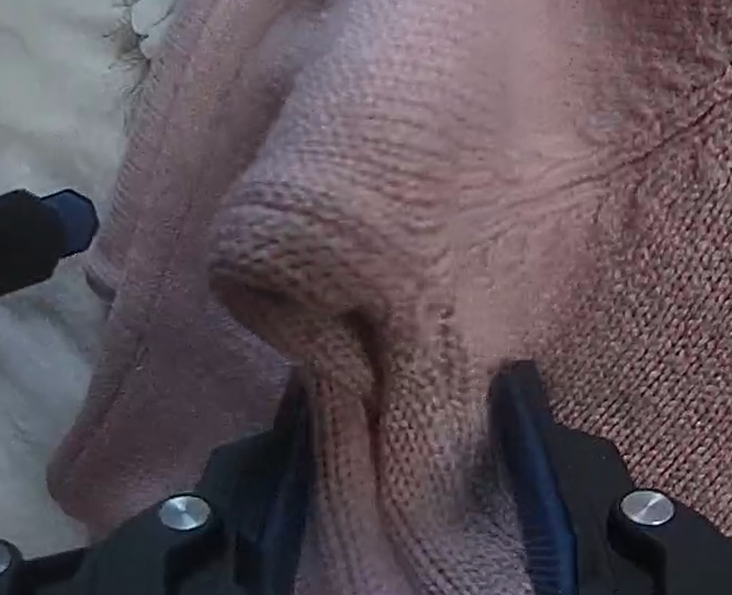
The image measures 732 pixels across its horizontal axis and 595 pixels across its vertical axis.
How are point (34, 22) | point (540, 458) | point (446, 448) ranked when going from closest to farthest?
point (540, 458) → point (446, 448) → point (34, 22)

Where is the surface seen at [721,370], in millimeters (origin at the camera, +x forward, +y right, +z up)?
(106, 62, -14)

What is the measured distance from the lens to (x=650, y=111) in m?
0.11

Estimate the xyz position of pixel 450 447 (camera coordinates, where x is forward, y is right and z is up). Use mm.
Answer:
(107, 13, -24)

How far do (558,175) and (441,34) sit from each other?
0.03 meters

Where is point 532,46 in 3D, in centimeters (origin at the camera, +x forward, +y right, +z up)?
(11.4, 3.0, 4.5)

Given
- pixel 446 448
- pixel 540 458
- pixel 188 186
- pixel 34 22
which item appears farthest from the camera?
pixel 34 22

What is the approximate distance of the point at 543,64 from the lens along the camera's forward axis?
0.378ft

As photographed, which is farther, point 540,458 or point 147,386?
point 147,386

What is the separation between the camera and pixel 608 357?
0.12 metres

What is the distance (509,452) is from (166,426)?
0.14 meters

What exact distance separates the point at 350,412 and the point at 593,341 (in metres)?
0.05

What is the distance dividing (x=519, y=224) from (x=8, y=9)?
0.40 meters

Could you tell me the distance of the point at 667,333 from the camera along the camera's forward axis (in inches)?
4.42

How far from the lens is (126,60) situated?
0.927 ft

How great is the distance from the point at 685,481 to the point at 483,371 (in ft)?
0.14

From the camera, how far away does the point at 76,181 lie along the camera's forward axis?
11.07 inches

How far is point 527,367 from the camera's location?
0.11 metres

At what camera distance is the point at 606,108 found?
0.382 ft

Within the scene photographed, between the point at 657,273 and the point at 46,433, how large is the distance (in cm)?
24.6

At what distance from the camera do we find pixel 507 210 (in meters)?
0.11

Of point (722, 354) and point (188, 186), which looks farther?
point (188, 186)

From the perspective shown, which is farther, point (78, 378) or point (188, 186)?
point (78, 378)
